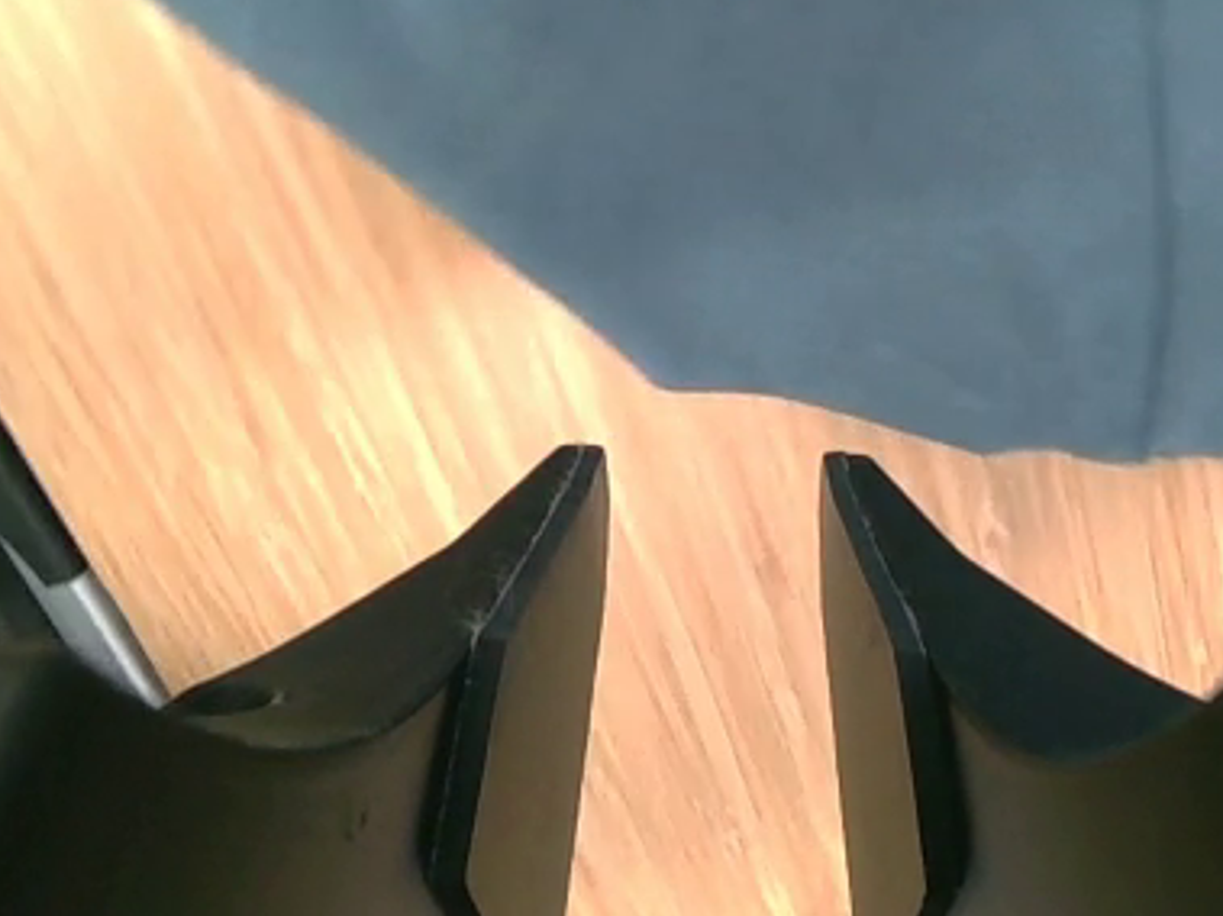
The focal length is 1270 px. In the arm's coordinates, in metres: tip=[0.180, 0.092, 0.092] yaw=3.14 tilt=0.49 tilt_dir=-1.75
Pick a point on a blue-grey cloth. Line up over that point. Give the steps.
Blue-grey cloth: at (1092, 4)
Spot straight below the gripper: (670, 250)
Gap right in the image ≈ 0.072 m
Gap up in the image ≈ 0.043 m
Image right, in the arm's axes = (cos(yaw), sin(yaw)) = (cos(3.14), sin(3.14)) = (-1.000, 0.002)
Image up, in the arm's axes = (-sin(yaw), cos(yaw)) = (-0.002, -1.000)
Move = gap right * image right + gap up * image up = 0.072 * (-1.000, 0.002) + 0.043 * (-0.002, -1.000) = (-0.072, -0.043) m
New position = tip + move = (0.180, 0.092) + (-0.072, -0.043) = (0.108, 0.049) m
Distance to move = sqrt((-0.072)^2 + (-0.043)^2) = 0.084 m
Lined up already (within 0.02 m)? 0.084 >= 0.02, so no
